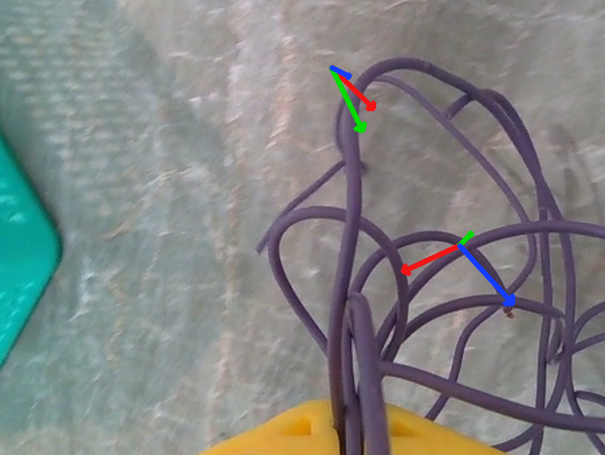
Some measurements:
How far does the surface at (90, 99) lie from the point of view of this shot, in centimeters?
about 24.0 centimeters

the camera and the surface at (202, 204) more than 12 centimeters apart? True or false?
true

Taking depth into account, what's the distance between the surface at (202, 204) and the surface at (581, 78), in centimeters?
about 13.7 centimeters

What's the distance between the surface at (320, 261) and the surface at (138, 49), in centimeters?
about 11.8 centimeters

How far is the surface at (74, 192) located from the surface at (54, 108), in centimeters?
about 4.1 centimeters

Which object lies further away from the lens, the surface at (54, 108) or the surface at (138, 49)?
the surface at (54, 108)

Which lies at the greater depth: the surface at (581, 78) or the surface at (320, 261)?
the surface at (320, 261)

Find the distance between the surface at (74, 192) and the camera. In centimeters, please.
about 25.3 centimeters

